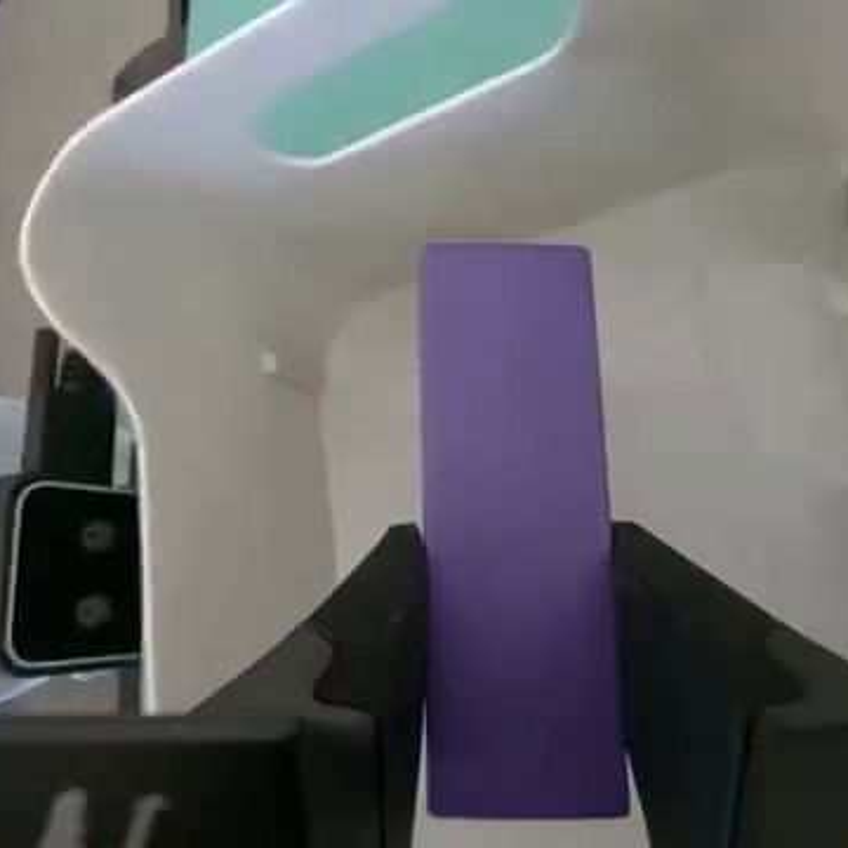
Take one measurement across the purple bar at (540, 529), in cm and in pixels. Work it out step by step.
Real size ≈ 2.4 cm
Edge pixels: (425, 534), (609, 527)
Size in the image = √((609 - 425)² + (534 - 527)²) = 184 px
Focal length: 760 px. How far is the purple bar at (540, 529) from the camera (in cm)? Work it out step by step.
Depth = focal length · real size / size in the image = 760 · 2.4 / 184 = 9.9 cm
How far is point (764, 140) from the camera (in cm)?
14.9
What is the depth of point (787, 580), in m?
0.136
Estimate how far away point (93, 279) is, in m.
0.141
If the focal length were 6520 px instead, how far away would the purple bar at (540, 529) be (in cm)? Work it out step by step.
Depth = focal length · real size / size in the image = 6520 · 2.4 / 184 = 85.0 cm
